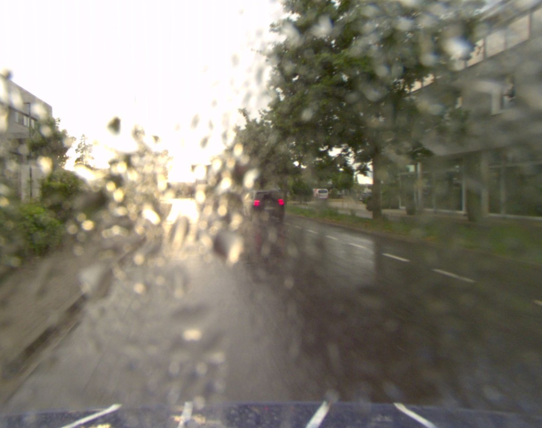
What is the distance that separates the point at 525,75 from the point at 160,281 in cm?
1643

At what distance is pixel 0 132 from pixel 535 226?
34799mm

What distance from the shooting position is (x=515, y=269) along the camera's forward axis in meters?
8.75

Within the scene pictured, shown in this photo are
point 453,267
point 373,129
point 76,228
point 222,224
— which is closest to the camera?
point 453,267

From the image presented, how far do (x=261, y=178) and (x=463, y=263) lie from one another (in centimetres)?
2593

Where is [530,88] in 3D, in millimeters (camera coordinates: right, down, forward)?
(9258, -4723, 17335)

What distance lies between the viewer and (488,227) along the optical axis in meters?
19.0

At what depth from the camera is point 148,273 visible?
8228 millimetres

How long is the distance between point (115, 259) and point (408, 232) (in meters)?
8.89

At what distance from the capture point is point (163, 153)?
58088 millimetres

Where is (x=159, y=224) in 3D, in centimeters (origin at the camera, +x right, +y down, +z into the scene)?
(-581, 53, 1981)

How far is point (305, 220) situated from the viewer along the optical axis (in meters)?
22.1

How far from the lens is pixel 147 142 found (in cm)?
5738

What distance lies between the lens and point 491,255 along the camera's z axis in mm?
10494

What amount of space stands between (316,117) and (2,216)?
32.5 feet

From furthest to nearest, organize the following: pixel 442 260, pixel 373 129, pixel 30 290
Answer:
pixel 373 129, pixel 442 260, pixel 30 290

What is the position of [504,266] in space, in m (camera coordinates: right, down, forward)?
(4.32, 0.99, 9.10)

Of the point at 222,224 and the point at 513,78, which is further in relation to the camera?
the point at 222,224

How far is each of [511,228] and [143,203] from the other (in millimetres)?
21173

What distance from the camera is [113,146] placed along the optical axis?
198ft

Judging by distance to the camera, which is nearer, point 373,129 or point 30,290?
point 30,290

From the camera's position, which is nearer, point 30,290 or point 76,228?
point 30,290

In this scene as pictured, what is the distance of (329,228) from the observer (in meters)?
18.6
